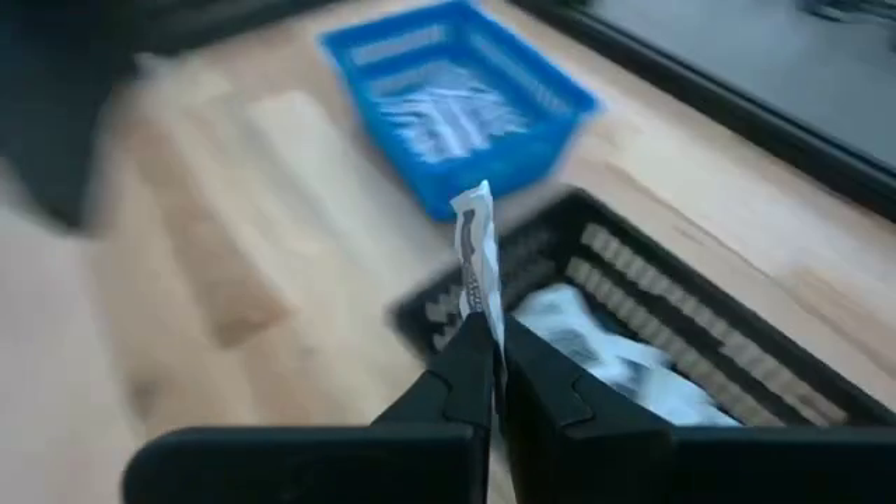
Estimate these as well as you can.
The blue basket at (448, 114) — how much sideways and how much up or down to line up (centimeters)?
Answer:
Left 1.0 cm and up 3.6 cm.
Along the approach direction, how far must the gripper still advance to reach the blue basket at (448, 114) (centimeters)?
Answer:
22.1 cm.
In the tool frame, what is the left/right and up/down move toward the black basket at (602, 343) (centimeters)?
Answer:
Right 6.2 cm and down 5.9 cm.
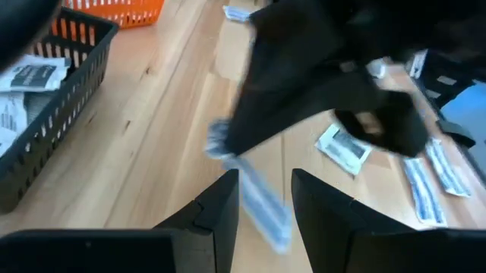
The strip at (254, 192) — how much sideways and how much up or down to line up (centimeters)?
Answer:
Left 0.5 cm and down 2.0 cm.
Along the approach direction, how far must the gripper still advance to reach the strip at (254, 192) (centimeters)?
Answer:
2.2 cm.
